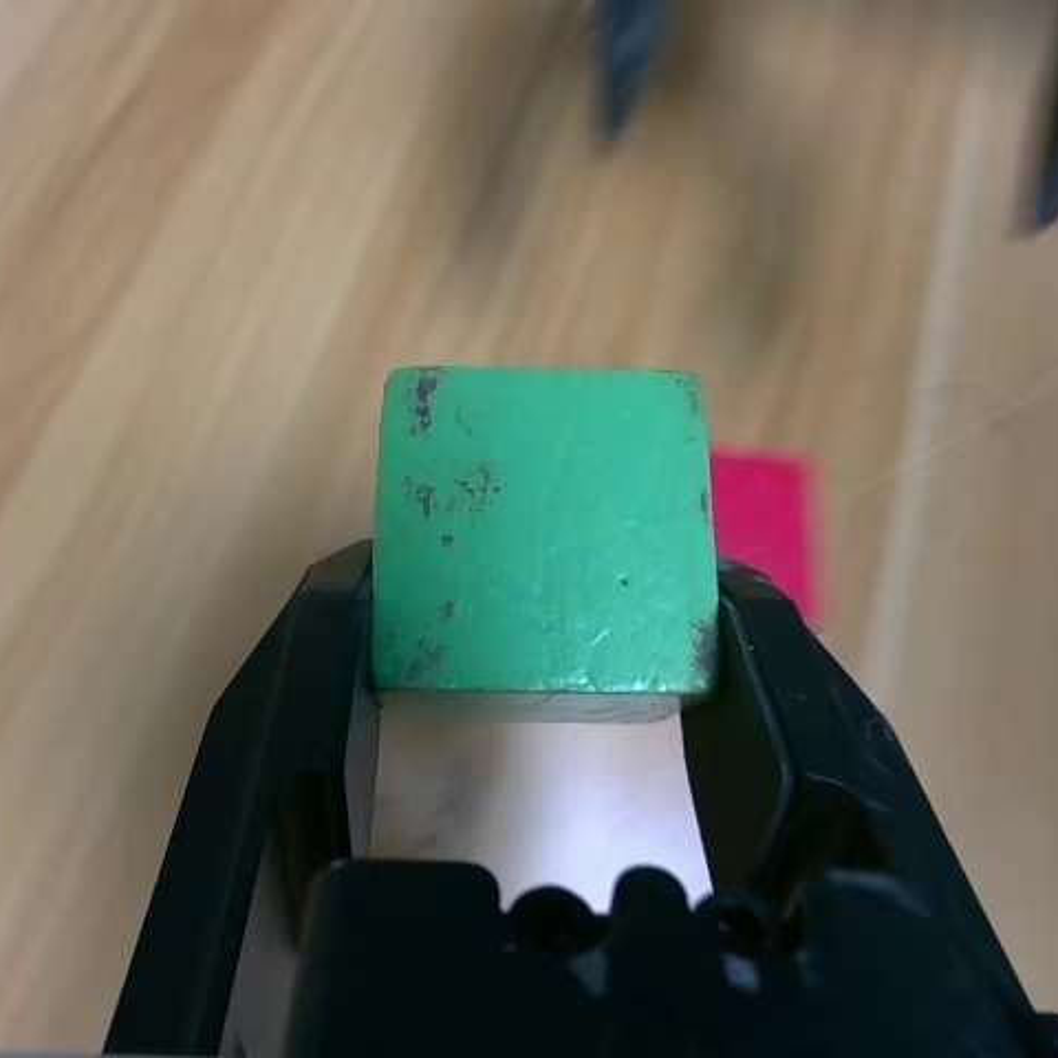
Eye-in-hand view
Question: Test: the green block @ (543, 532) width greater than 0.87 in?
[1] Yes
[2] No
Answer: [1]

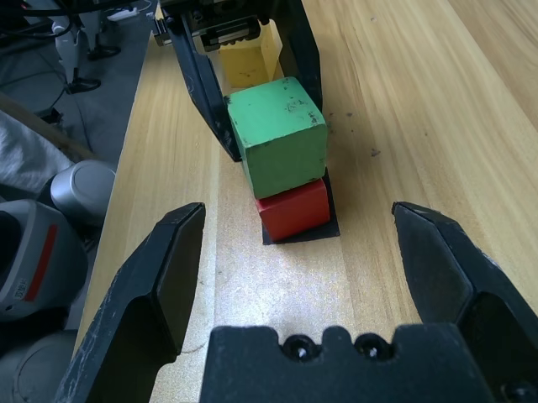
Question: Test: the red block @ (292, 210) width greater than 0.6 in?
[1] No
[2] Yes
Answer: [2]

